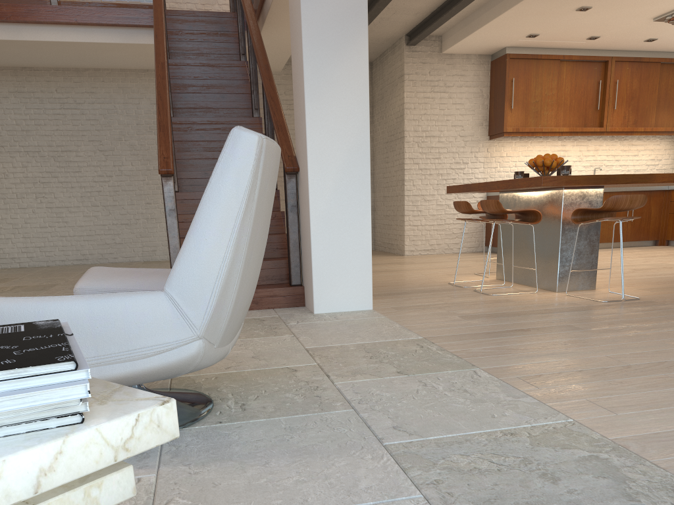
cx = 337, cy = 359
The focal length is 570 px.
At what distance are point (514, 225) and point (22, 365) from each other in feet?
17.2

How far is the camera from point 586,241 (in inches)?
186

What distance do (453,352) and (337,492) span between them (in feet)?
5.21

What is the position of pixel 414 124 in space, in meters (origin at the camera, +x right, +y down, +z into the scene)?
(1.13, -3.39, 8.28)

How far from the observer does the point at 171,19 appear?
23.8 feet

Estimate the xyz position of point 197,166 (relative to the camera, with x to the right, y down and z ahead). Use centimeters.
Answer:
(-133, -185, 547)

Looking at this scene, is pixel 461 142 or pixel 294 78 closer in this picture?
pixel 294 78

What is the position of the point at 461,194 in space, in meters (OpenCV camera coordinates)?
(1.89, -2.49, 8.70)

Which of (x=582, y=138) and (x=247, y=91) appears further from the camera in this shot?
(x=582, y=138)

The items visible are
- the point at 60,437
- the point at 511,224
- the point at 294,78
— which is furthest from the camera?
the point at 511,224

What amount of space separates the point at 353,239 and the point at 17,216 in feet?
22.8

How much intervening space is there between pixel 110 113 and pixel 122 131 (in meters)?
0.29

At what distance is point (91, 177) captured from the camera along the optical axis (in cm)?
886

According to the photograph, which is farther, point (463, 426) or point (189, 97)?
point (189, 97)

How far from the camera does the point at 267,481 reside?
1.62 meters

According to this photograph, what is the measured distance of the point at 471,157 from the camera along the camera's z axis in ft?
28.2

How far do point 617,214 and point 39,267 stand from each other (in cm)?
884

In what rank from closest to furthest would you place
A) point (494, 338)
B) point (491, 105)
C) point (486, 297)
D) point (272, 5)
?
point (494, 338) → point (486, 297) → point (272, 5) → point (491, 105)

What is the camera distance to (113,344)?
1692 mm

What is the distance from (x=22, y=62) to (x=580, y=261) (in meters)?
7.96

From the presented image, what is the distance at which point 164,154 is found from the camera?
4.12 meters

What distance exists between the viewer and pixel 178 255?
1744mm

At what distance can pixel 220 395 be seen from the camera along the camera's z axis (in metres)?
2.40
